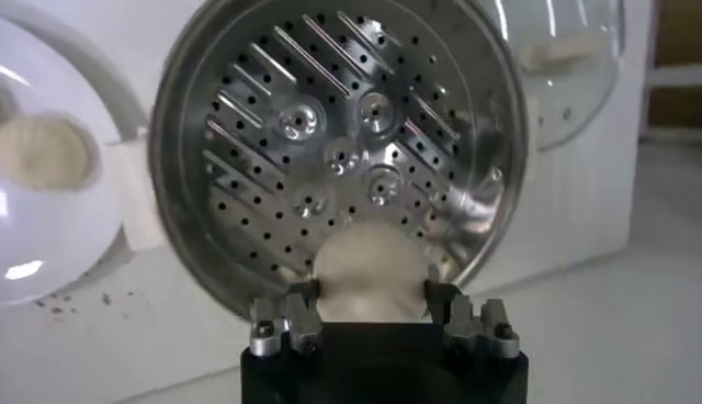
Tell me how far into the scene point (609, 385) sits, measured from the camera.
41.7 centimeters

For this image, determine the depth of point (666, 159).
109.0 centimeters

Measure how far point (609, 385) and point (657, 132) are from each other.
127.5 centimeters

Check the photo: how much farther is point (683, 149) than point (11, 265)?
74.5 centimeters

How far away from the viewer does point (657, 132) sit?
129.1 centimeters

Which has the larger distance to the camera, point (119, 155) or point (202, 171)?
Point (202, 171)

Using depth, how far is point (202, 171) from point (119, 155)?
6.0 centimeters

